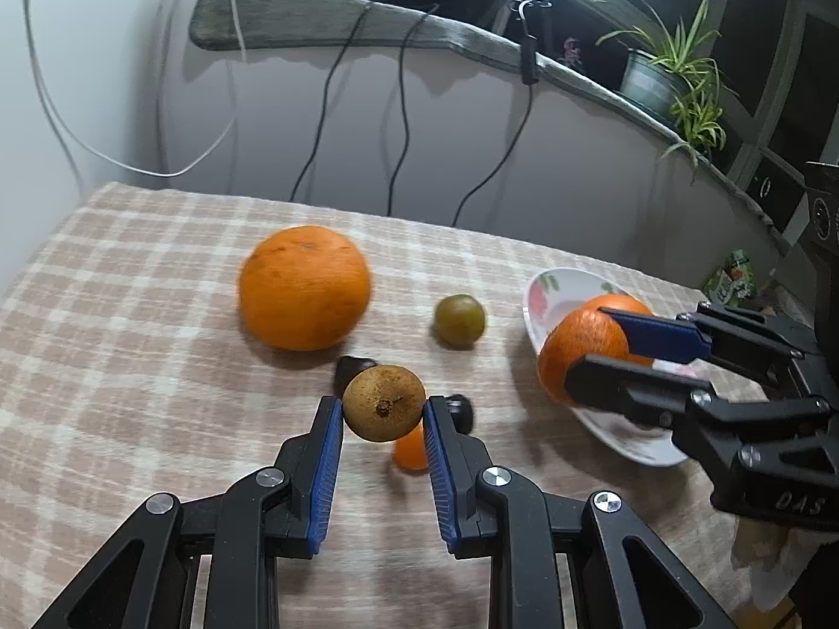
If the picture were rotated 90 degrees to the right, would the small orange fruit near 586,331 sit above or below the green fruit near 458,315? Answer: below
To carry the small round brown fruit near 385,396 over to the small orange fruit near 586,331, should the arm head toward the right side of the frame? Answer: yes
